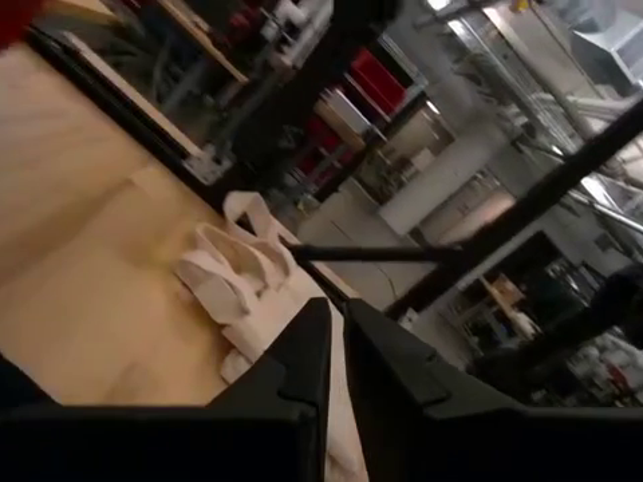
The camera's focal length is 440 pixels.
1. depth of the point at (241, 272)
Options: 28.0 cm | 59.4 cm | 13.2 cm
59.4 cm
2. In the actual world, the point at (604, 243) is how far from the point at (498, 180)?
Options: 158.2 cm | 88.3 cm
158.2 cm
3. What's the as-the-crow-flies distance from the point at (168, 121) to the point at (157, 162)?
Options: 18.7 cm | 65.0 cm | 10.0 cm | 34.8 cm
18.7 cm
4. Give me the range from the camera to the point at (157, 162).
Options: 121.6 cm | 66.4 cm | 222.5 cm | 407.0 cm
66.4 cm
